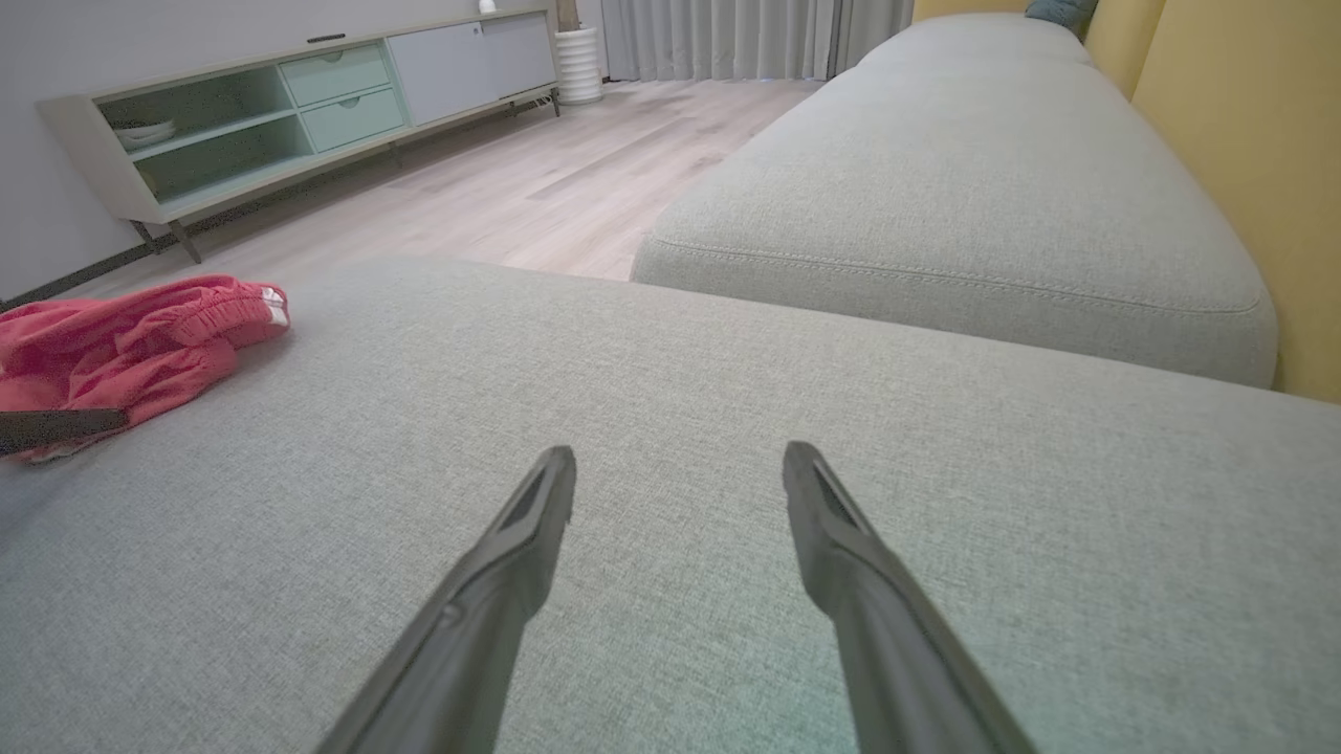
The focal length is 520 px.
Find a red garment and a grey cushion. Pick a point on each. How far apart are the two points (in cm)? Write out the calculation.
Red garment: at (128, 352), depth ≈ 28.7 cm
Grey cushion: at (1096, 495), depth ≈ 17.9 cm
Offset across the image ≈ 47.3 cm
Depth offset = 28.7 − 17.9 = 10.8 cm
Distance = √(offset across the image² + depth offset²) = √(47.3² + 10.8²) = 48.5 cm
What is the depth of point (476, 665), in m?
0.06
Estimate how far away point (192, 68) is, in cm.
148.9
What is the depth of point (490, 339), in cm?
31.0
